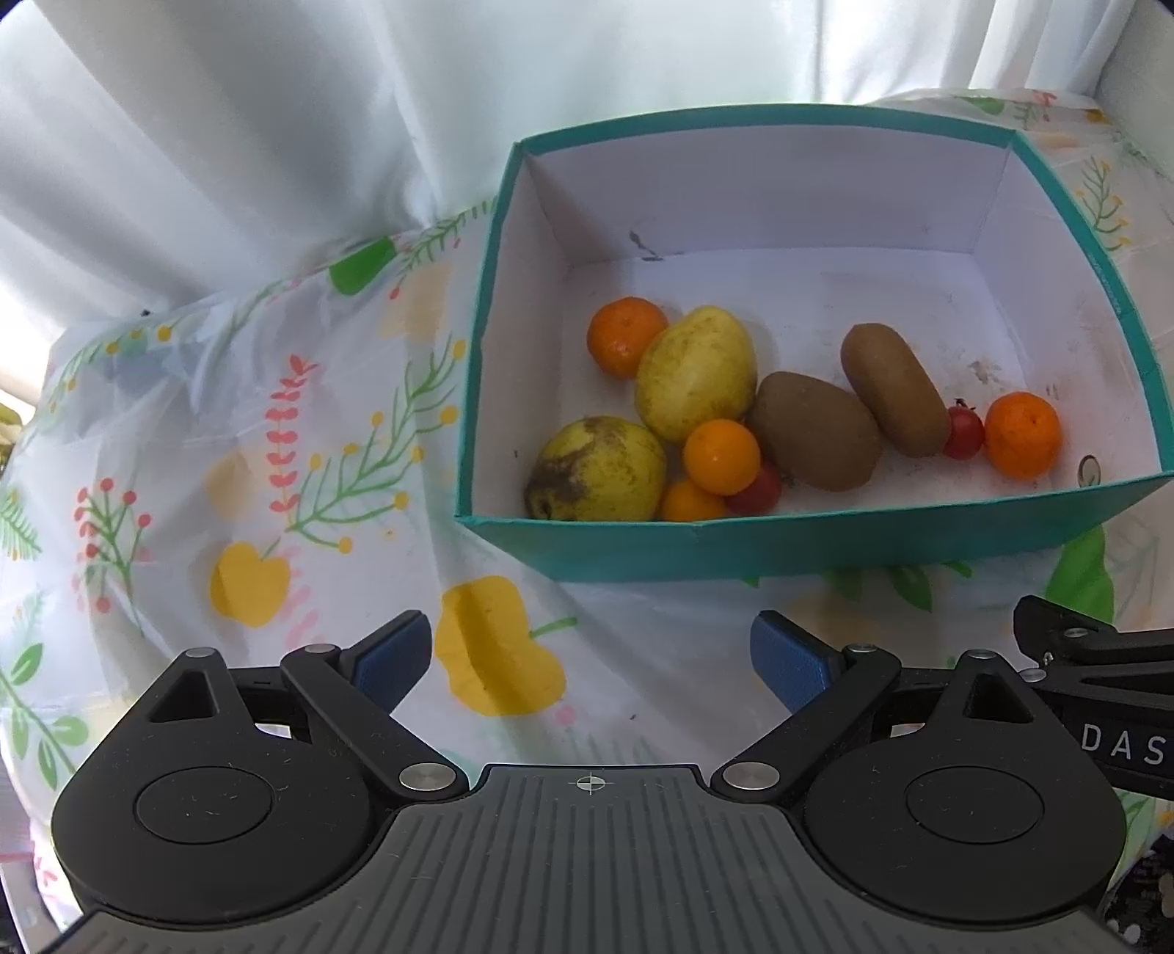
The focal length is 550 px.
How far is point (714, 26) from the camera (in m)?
0.281
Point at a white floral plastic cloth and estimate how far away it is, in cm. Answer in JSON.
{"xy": [234, 475], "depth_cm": 34.3}
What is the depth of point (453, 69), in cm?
26.5
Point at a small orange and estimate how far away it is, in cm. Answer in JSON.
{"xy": [625, 326], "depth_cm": 27.6}
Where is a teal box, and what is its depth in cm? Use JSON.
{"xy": [805, 220], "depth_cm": 28.7}
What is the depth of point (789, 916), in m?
0.036
